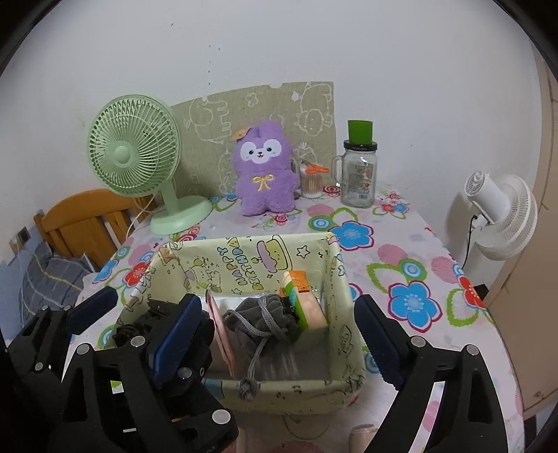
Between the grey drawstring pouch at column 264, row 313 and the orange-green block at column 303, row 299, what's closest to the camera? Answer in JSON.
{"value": "grey drawstring pouch"}

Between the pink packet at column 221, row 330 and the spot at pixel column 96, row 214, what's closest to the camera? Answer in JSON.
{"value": "pink packet at column 221, row 330"}

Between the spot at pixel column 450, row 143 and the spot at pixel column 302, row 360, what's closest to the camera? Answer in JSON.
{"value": "spot at pixel column 302, row 360"}

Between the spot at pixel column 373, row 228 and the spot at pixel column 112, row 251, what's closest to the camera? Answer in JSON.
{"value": "spot at pixel column 373, row 228"}

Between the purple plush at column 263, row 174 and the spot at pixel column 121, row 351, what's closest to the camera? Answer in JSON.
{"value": "spot at pixel column 121, row 351"}

